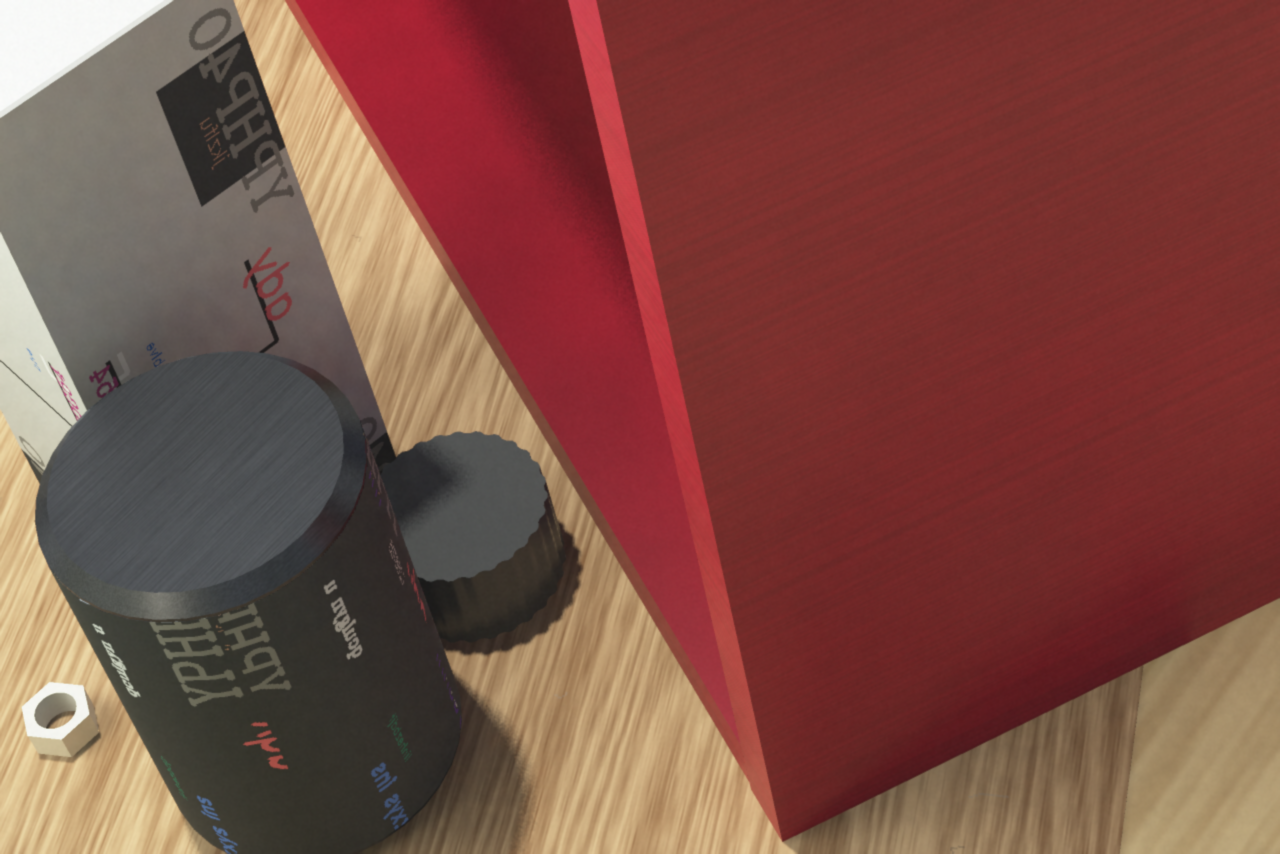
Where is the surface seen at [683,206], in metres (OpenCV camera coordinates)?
(0.008, -0.039, 0.478)

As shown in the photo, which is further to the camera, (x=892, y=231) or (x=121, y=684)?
(x=121, y=684)

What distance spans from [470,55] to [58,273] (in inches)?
9.03

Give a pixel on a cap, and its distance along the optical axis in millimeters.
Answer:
(477, 532), 676 millimeters

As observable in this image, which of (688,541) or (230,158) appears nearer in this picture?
(230,158)

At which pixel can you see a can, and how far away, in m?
(253,603), 0.571 m

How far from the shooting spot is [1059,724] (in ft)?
2.118

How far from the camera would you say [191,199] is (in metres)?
0.616

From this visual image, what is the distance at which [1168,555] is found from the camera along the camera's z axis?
2.047 ft

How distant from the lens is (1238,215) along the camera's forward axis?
548 mm

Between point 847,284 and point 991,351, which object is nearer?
point 847,284

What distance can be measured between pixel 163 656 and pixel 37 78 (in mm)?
125

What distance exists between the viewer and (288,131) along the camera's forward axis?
0.818m

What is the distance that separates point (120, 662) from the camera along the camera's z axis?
0.594 meters

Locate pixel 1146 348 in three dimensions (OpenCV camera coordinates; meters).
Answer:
(0.105, -0.016, 0.566)

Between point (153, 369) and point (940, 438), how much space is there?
18.0 cm

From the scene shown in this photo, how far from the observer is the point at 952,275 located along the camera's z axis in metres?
0.523

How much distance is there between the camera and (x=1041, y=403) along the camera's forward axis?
1.847ft

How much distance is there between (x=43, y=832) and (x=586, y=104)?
25.7 centimetres
